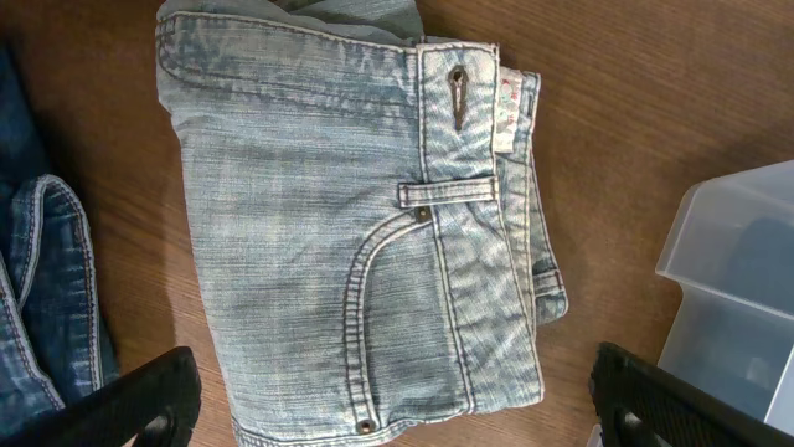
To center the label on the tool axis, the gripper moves 6.3 centimeters right and 4.7 centimeters up.
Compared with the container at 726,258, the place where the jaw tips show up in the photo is lower.
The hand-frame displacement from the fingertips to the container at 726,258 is 17.0 centimeters right, 3.4 centimeters down and 10.7 centimeters forward.
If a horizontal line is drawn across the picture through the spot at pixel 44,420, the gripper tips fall above it.
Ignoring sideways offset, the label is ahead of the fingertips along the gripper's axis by 16.3 centimeters.
